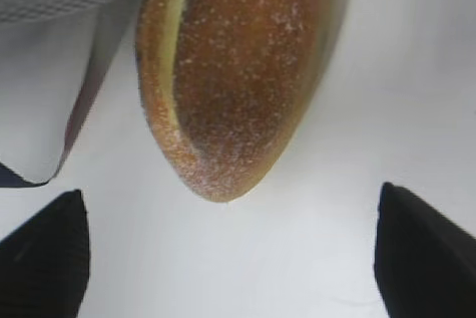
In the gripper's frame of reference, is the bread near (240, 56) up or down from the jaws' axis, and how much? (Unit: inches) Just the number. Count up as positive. 1.1
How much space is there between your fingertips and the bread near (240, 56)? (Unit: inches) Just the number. 2.2
